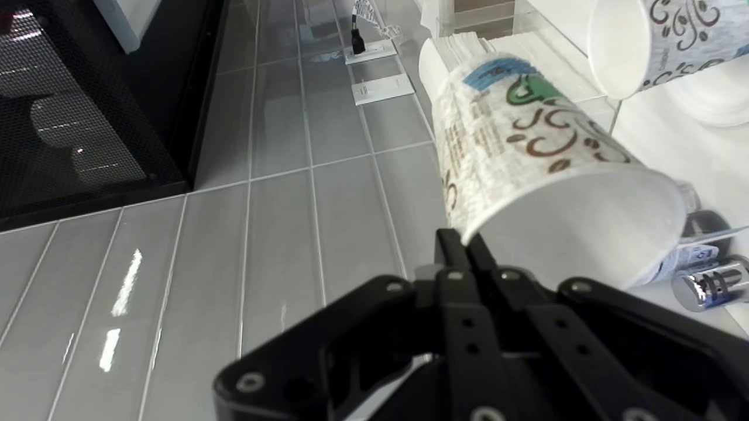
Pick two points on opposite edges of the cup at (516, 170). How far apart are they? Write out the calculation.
True size ~ 12.5 cm
Opposite edges: (434, 103), (645, 275)
Size in pixels = sqrt((645 - 434)**2 + (275 - 103)**2) = 272 px
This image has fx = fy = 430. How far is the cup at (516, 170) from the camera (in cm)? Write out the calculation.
Distance = focal length * true size / size in pixels = 430 * 12.5 / 272 = 19.8 cm
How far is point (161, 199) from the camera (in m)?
0.662
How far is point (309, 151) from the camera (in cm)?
69.8
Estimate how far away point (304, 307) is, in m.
0.504
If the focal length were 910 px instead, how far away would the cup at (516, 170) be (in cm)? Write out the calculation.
Distance = focal length * true size / size in pixels = 910 * 12.5 / 272 = 41.8 cm
